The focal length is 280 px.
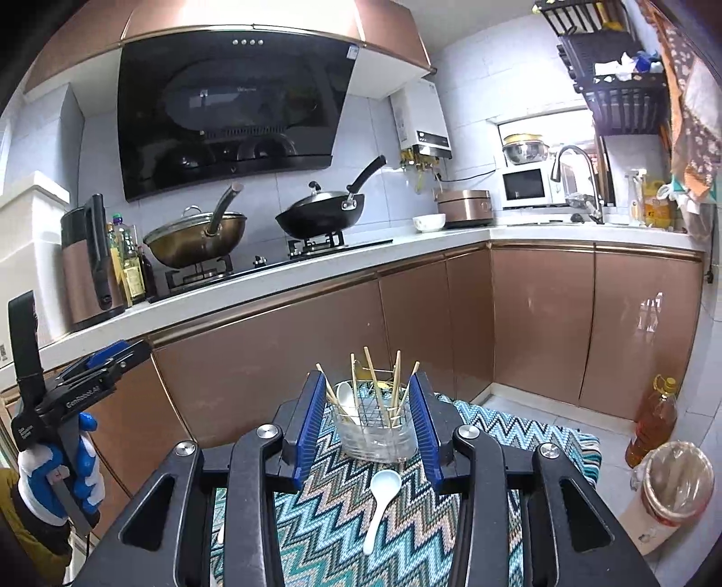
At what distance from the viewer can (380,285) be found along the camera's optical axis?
738 mm

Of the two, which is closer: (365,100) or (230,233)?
(230,233)

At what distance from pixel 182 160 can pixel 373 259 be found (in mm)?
796

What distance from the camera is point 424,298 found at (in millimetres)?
851

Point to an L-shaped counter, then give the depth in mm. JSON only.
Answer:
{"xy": [268, 281], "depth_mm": 551}

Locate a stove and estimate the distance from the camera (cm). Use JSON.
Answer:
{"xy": [316, 246], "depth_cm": 93.8}

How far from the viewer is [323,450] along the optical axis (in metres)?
0.498

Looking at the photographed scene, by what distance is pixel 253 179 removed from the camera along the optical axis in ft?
3.325

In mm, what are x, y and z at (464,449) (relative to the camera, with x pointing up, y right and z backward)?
(-43, 29, -73)

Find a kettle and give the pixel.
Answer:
[88,271]

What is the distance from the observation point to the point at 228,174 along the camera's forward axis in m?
0.899

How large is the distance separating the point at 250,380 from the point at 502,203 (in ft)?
5.200

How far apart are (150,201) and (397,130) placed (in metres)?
1.331

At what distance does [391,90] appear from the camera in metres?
1.209

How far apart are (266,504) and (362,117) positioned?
1.644 m

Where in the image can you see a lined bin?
(673, 492)

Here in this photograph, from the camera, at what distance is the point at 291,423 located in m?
0.084

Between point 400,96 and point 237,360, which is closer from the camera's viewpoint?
point 237,360

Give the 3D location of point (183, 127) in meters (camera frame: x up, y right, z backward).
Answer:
(0.573, -0.587, -0.602)

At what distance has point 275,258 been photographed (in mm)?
1128

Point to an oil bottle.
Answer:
(654,425)

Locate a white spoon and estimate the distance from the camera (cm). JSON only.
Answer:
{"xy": [346, 395], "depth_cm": 47.2}

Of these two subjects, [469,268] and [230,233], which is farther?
[469,268]
